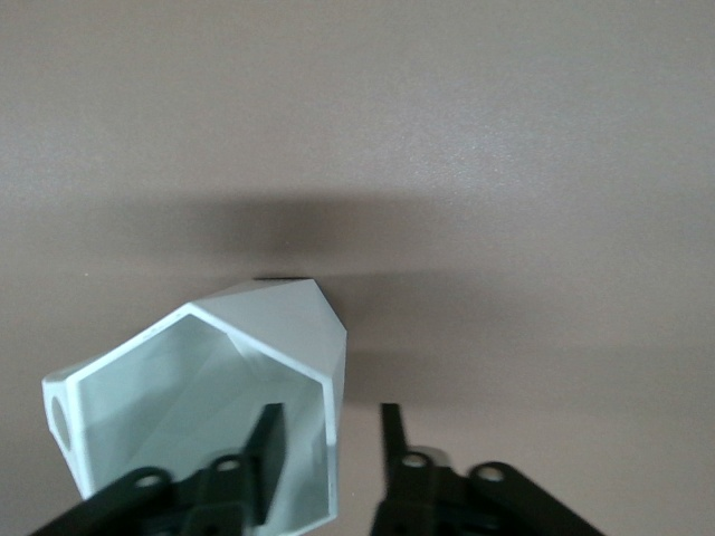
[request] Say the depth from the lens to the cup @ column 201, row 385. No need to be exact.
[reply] roughly 18cm
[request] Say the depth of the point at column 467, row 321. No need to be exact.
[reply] roughly 22cm
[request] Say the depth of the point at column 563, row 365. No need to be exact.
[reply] roughly 22cm
